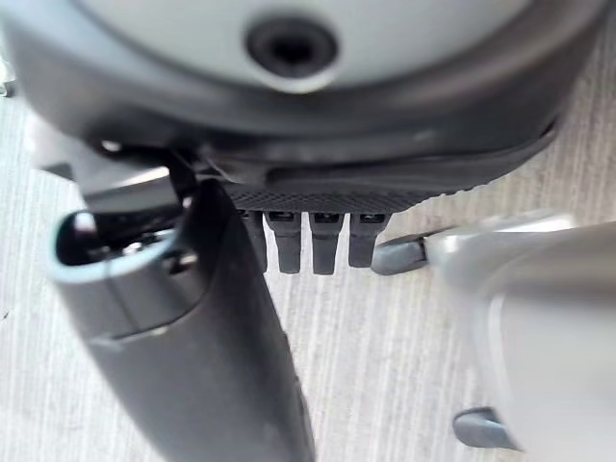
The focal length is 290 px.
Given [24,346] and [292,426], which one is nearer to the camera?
[292,426]

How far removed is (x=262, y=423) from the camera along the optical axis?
0.222 feet

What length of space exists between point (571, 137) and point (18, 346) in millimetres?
1342

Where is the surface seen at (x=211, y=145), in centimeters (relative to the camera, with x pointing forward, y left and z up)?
(5.6, 1.9, 1.8)

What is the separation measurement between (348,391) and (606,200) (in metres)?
0.60

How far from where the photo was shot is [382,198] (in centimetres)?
8.3

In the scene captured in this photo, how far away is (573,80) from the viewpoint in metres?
0.06

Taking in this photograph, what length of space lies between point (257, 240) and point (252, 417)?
0.09 meters

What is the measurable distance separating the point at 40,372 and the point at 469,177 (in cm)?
104.3

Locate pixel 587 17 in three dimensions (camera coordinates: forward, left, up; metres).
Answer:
(0.051, -0.052, 0.041)

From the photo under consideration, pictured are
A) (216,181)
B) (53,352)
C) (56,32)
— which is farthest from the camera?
(53,352)

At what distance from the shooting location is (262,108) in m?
0.05

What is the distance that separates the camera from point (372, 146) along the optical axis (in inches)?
2.33

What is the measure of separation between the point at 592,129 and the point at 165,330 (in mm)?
746

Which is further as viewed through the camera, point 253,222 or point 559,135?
point 559,135

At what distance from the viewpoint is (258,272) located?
0.07 meters

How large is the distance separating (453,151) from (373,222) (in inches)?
2.82

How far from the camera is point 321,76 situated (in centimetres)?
5.0

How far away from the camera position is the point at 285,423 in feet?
0.24

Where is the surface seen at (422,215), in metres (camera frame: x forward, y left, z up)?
(0.558, -0.221, 0.050)

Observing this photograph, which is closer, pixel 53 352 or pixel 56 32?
pixel 56 32

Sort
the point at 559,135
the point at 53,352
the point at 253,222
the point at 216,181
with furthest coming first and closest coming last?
the point at 53,352 > the point at 559,135 > the point at 253,222 > the point at 216,181

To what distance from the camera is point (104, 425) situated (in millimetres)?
700
